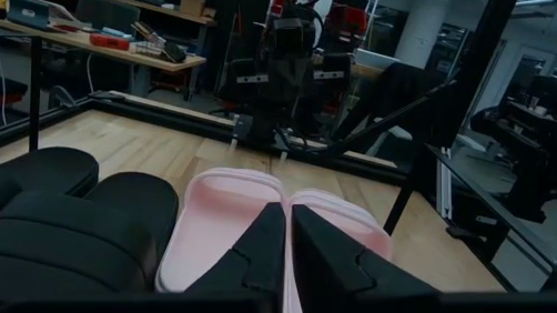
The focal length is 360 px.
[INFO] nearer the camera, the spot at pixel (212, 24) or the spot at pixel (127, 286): The spot at pixel (127, 286).
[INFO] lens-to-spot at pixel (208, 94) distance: 16.4 ft.
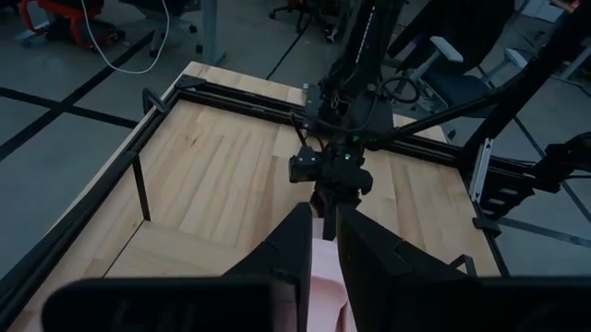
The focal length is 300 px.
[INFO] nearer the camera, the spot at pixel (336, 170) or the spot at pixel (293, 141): The spot at pixel (336, 170).
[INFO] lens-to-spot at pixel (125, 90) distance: 7.0 ft.
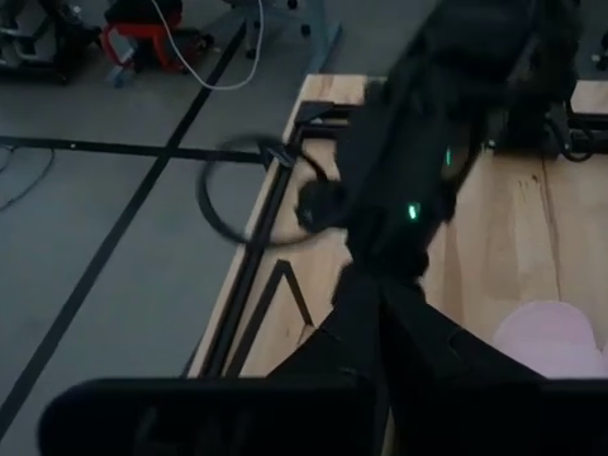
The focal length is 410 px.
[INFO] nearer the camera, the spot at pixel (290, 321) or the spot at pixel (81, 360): The spot at pixel (290, 321).
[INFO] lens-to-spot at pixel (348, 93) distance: 2.6 ft.
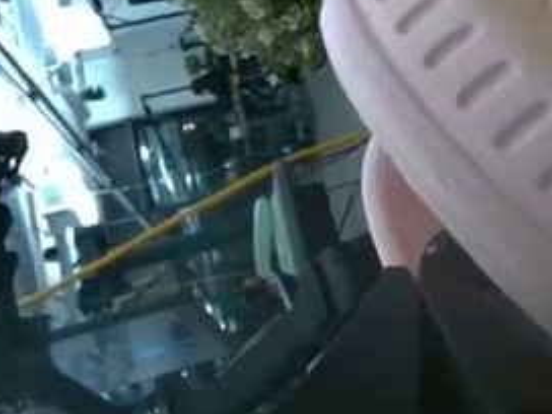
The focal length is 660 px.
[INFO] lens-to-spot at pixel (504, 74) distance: 0.3 ft.
